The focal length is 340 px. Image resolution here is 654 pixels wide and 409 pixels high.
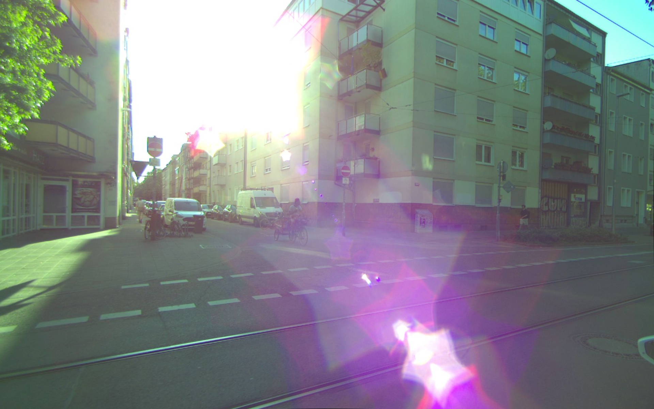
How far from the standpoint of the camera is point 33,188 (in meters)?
15.4

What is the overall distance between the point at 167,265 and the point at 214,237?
20.8 ft

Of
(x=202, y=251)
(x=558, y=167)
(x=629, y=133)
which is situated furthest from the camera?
(x=629, y=133)

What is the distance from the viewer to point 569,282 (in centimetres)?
709

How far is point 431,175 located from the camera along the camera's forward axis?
67.6 feet

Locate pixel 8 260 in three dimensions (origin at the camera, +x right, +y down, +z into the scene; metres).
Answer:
(-7.96, 1.27, 8.32)

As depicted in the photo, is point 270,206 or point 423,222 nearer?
point 423,222

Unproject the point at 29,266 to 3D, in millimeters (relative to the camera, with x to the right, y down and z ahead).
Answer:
(-6892, 1308, 7695)

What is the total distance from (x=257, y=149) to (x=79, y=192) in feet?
61.7

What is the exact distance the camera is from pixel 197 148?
6601 centimetres

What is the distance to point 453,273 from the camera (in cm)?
780

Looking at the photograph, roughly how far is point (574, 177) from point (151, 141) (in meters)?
31.5

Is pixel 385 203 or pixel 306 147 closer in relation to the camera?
pixel 385 203

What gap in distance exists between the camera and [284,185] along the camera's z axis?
28.3 metres

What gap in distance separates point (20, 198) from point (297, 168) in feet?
52.7

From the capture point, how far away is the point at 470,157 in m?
22.3

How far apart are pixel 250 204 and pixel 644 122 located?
143 ft

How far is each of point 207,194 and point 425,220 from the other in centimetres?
4607

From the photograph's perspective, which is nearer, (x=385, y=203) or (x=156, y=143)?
(x=156, y=143)

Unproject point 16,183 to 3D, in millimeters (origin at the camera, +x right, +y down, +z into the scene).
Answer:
(-12319, -868, 13205)

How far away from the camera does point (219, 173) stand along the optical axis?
48.5 meters

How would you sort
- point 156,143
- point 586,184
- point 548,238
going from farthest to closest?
1. point 586,184
2. point 548,238
3. point 156,143

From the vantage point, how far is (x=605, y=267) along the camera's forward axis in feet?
29.3
